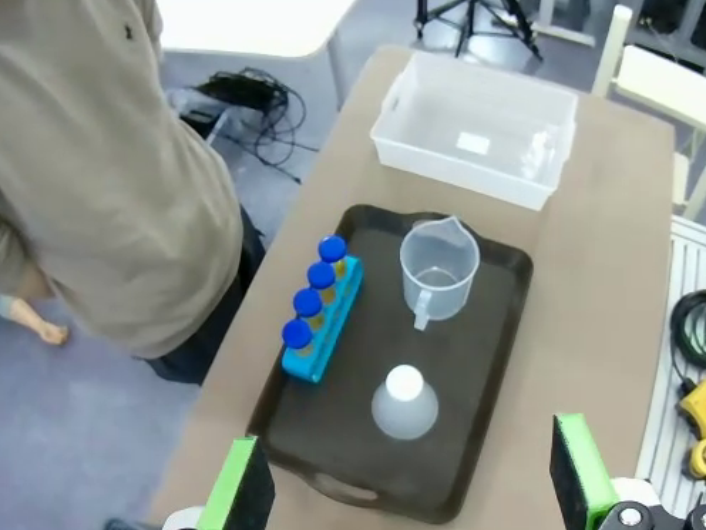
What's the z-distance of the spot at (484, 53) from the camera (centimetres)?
218.7
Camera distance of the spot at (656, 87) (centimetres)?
112.1
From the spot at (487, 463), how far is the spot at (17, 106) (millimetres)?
668
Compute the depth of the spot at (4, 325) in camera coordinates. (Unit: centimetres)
183.8
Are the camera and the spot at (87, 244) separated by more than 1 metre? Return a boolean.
false
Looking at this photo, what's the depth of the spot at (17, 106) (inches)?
16.1
